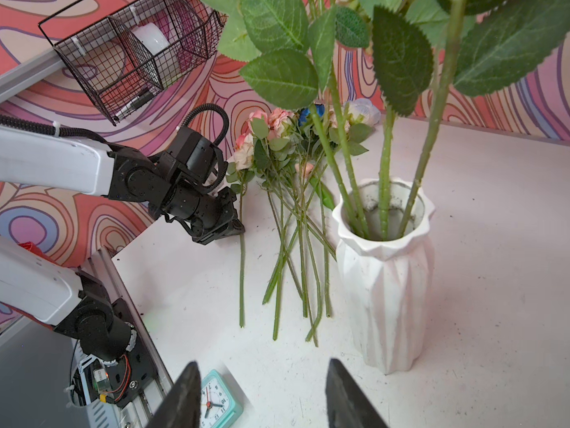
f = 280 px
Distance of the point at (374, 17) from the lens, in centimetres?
around 10.9 centimetres

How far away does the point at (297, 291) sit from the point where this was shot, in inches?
around 18.1 inches

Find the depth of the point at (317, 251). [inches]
around 19.8 inches

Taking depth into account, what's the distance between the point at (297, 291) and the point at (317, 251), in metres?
around 0.080 metres

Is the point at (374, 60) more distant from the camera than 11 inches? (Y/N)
N

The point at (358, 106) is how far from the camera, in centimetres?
around 65.4 centimetres

